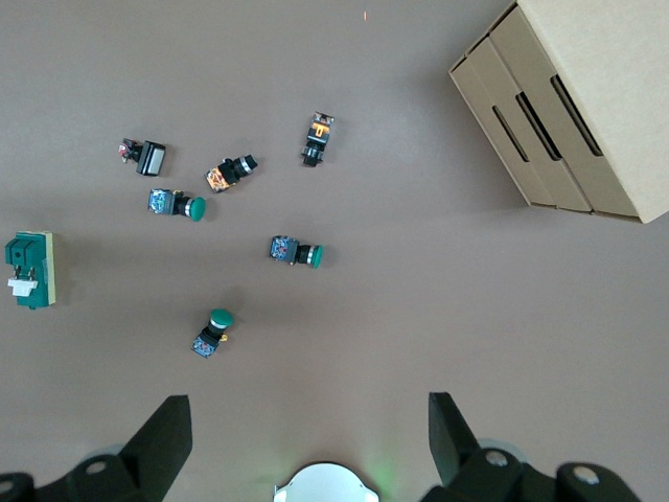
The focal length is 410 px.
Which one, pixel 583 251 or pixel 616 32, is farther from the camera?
pixel 583 251

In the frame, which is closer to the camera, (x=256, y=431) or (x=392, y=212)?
(x=392, y=212)

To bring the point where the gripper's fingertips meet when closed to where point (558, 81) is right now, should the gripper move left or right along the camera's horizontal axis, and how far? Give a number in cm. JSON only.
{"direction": "right", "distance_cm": 21.6}

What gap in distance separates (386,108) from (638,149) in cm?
33.7

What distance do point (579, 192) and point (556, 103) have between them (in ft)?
0.40

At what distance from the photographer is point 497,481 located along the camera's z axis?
95mm

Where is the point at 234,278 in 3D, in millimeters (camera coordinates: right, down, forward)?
(-168, 43, 664)

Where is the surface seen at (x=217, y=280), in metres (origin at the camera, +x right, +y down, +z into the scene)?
(-0.196, 0.046, 0.666)

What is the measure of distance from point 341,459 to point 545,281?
0.47 meters

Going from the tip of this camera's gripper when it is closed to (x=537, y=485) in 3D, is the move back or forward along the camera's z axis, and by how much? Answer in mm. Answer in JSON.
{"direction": "back", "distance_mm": 63}

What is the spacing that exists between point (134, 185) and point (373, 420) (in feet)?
1.84

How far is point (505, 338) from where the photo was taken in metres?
0.67

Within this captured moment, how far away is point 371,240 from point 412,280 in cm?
9.5

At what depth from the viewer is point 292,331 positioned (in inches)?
26.74

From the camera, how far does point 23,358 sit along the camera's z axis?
0.70m

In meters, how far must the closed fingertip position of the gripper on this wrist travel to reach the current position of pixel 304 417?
0.59

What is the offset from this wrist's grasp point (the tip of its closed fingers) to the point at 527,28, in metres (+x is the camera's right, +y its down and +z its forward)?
(0.184, -0.264, 0.201)

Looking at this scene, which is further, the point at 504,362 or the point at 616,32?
the point at 504,362

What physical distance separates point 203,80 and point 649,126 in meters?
0.56

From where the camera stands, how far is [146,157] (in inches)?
23.64

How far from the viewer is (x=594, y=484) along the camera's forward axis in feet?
0.30

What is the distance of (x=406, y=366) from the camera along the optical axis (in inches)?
27.01

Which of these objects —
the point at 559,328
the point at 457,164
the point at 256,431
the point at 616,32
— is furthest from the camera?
the point at 256,431

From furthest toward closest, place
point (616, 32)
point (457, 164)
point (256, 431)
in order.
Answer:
point (256, 431) → point (457, 164) → point (616, 32)

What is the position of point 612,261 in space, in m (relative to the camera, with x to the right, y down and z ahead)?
(0.442, 0.015, 0.645)

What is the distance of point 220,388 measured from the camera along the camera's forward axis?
70.1cm

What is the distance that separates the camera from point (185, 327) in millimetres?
682
